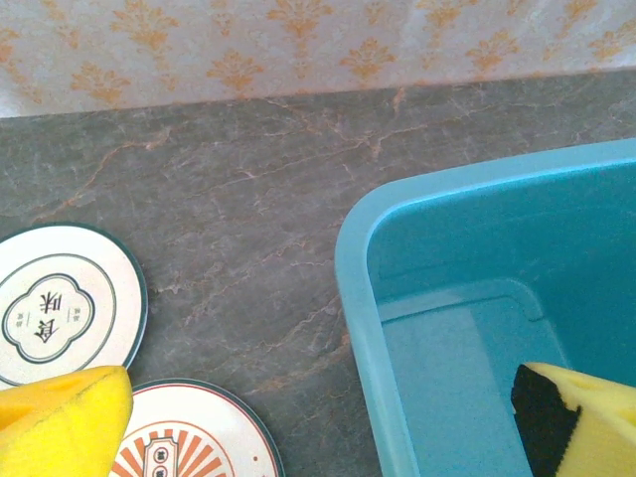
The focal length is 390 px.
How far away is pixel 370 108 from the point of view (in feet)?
1.457

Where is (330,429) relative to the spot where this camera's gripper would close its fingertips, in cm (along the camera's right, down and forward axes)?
(1.3, 12.0, 22.3)

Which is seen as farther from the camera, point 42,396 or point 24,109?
point 24,109

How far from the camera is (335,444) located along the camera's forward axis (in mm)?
313

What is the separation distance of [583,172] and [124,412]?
234mm

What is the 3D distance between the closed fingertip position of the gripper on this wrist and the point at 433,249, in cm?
19.1

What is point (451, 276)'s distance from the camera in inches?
13.36

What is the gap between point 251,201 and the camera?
1.297 feet

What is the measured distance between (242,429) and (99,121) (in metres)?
0.358

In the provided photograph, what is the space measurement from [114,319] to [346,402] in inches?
8.40

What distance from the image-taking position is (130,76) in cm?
40.2

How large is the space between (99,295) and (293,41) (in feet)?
1.003

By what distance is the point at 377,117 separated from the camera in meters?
0.439

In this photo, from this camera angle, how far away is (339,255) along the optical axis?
0.181m

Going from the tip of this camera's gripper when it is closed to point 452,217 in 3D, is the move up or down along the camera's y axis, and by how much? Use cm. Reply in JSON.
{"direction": "up", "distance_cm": 4.7}

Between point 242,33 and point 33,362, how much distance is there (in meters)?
0.350

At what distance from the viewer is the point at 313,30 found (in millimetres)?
381

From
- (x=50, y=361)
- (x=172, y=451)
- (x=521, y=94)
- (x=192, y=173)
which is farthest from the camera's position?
(x=521, y=94)

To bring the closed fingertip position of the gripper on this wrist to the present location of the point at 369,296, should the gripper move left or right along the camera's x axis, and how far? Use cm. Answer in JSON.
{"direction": "right", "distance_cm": 2.3}

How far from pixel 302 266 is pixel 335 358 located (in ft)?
0.289

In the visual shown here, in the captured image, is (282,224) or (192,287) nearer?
(192,287)

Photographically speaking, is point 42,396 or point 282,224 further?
point 282,224

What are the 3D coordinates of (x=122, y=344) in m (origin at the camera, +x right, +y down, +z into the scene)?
(-0.162, 0.089, 0.331)

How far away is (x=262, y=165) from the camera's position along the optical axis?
412mm

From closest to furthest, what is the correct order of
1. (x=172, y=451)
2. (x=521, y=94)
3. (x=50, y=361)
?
(x=172, y=451) < (x=50, y=361) < (x=521, y=94)

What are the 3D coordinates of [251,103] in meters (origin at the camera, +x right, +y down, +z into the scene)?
(-0.070, -0.154, 0.443)

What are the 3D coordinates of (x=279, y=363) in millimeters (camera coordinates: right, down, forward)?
(-29, 107, 336)
